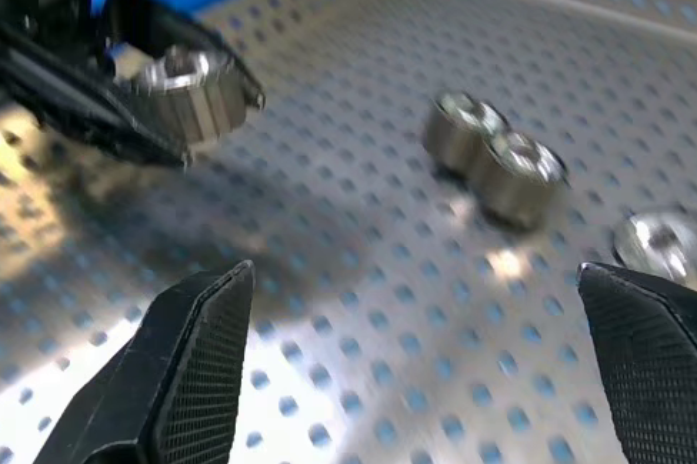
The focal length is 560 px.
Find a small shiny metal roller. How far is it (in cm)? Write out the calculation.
Pixel: (462, 120)
Endpoints: (434, 158), (481, 101)
Apparent size = √((481 − 434)² + (158 − 101)²) = 74 px
Real size ≈ 3.5 cm
Distance = focal length × real size / apparent size = 560 × 3.5 / 74 = 26.5 cm
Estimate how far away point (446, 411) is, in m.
0.189
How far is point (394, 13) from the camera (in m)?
0.385
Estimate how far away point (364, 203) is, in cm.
26.1
